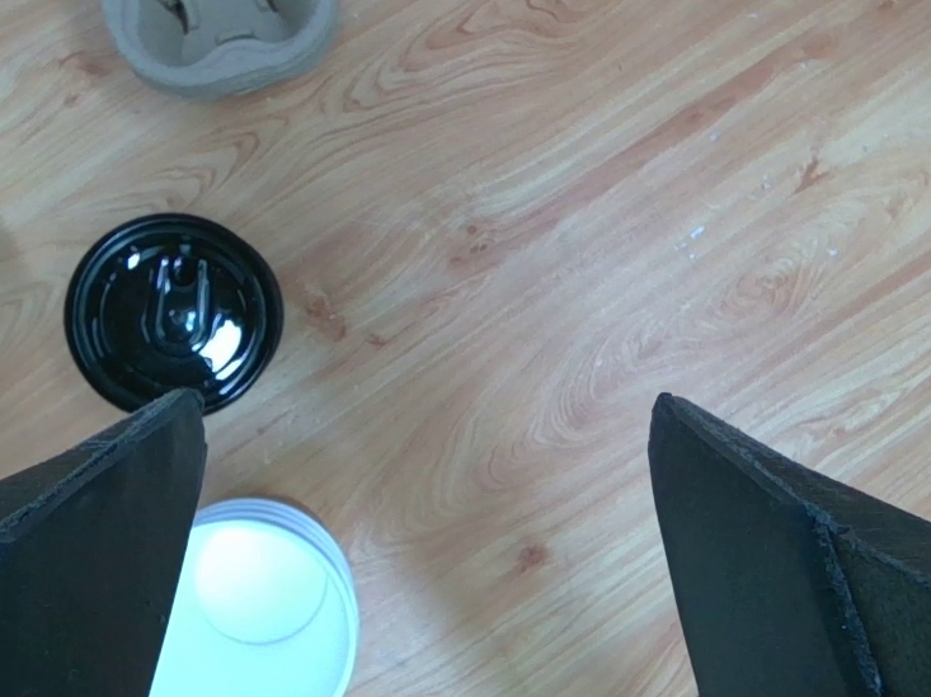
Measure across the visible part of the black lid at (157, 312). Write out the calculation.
Actual size ~ 9.0 cm
Edge pixels: (66, 308), (281, 318)
Apparent size = sqrt((281 - 66)**2 + (318 - 308)**2) = 215 px
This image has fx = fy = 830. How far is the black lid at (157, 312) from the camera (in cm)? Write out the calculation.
Depth = focal length * actual size / apparent size = 830 * 9.0 / 215 = 34.7 cm
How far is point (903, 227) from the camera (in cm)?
46.8
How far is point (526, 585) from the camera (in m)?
0.440
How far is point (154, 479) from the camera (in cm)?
12.1
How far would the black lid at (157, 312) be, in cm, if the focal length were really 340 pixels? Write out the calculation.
Depth = focal length * actual size / apparent size = 340 * 9.0 / 215 = 14.2 cm
